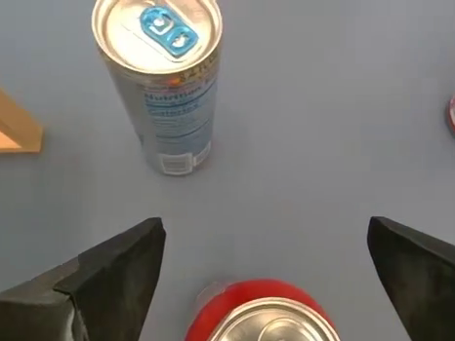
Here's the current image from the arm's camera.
1. In the camera's view, shifting the gripper which way, right or left, would widen the sideways gap to the silver can at [157, 35]?
right
2. Which side should I shove the silver can at [157, 35] from, left or right, so it slides out of the frame across the more distant side edge?
left
